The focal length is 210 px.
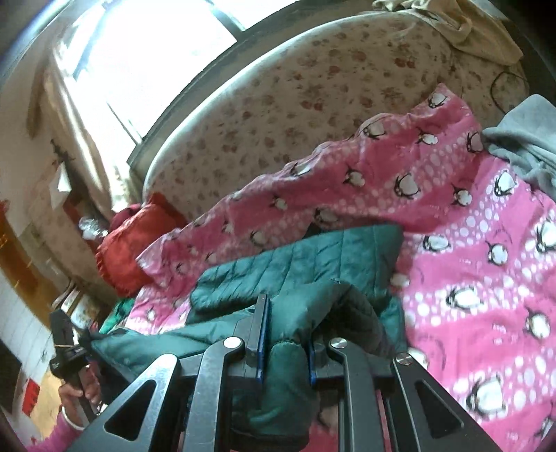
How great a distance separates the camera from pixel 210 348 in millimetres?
74

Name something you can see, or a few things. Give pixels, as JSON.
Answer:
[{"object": "grey garment", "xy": [525, 136]}, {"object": "pink sleeve", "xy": [61, 438]}]

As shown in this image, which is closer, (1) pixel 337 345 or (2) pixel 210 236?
(1) pixel 337 345

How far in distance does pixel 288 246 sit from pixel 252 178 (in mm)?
235

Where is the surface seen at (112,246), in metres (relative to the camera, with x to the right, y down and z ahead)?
(-0.664, 0.001, 0.664)

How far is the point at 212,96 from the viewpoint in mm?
530

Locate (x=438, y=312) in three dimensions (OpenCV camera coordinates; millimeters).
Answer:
(203, 85, 211)

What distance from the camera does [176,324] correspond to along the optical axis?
560 millimetres

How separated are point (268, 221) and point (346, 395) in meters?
0.491

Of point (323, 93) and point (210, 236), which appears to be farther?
point (210, 236)

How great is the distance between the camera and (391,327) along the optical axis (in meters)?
0.210

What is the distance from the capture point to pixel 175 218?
764 millimetres

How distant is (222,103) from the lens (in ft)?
1.653

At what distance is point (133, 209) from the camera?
0.784m

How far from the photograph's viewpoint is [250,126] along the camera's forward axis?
19.45 inches

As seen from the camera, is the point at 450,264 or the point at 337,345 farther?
the point at 450,264

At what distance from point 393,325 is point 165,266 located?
0.723 meters

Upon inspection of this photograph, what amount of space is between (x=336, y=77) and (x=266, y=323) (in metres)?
0.516
